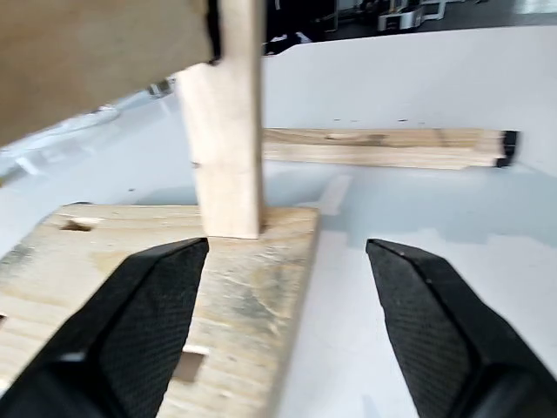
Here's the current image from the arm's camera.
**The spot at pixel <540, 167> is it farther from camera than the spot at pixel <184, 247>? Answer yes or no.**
yes

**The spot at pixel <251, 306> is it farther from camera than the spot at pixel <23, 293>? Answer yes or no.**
no

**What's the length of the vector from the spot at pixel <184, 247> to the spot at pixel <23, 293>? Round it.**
roughly 17cm

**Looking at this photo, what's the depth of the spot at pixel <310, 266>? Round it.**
Roughly 17cm.

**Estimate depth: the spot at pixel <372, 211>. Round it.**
The depth is 20cm.

